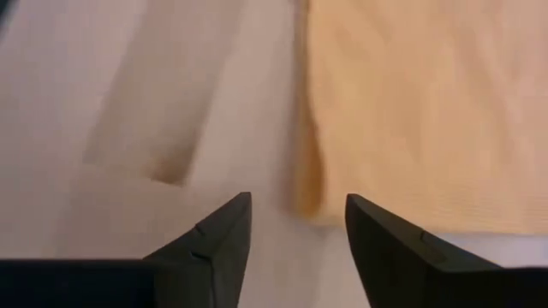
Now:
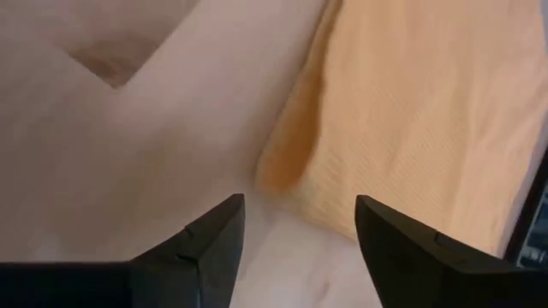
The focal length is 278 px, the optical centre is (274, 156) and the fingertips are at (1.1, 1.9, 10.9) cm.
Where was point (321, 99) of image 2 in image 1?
[318, 137]
